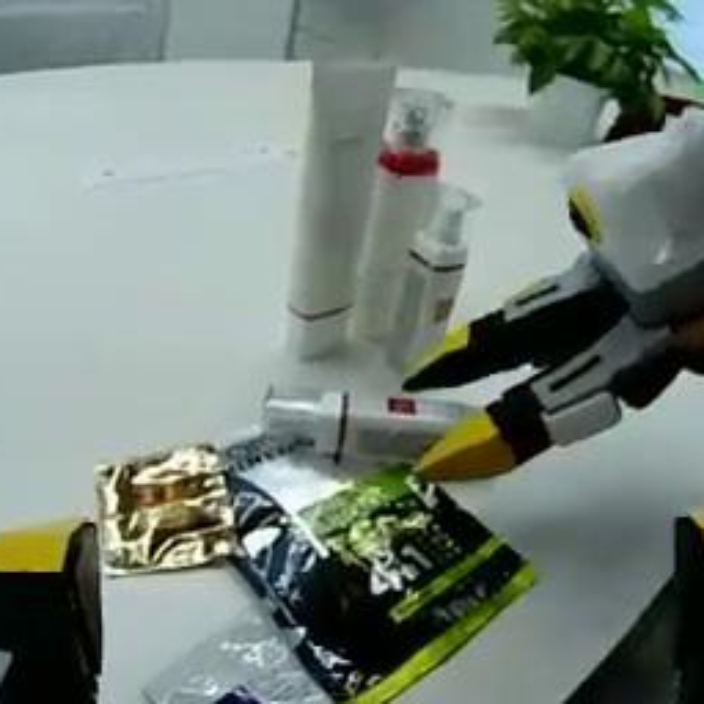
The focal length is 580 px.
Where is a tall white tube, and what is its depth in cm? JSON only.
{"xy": [347, 105], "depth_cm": 29.4}
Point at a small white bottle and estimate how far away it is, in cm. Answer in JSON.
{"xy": [438, 251], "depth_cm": 32.5}
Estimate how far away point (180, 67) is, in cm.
105.1
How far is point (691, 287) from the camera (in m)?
0.213
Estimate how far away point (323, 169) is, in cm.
30.5
